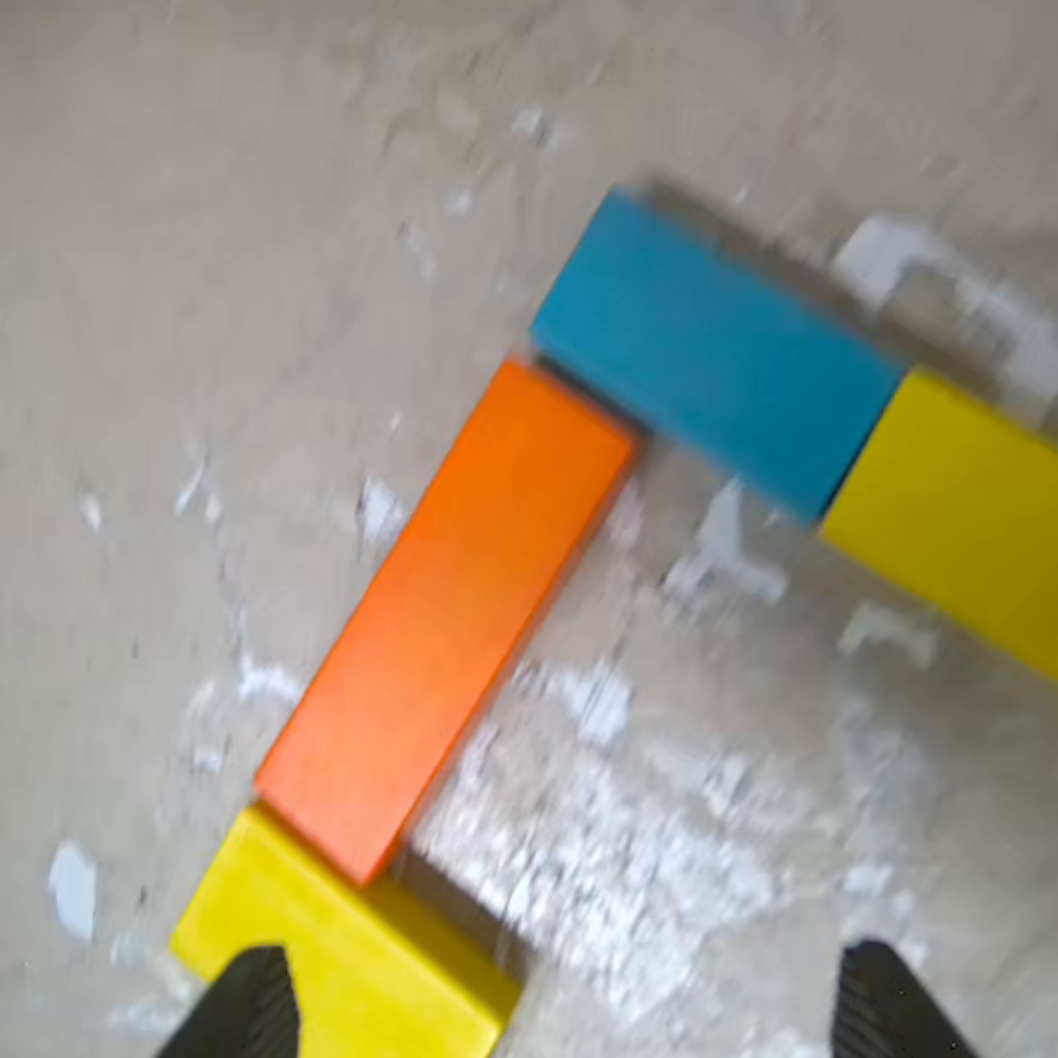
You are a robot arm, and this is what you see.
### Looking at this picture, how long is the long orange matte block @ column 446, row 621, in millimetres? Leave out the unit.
91

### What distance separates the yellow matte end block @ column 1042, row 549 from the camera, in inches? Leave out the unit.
6.3

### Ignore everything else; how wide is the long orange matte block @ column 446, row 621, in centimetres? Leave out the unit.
2.9

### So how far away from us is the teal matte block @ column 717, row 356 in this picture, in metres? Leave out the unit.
0.175

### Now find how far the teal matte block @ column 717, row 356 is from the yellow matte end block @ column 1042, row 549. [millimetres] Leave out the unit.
59

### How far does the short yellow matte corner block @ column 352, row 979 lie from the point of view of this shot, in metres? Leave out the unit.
0.180

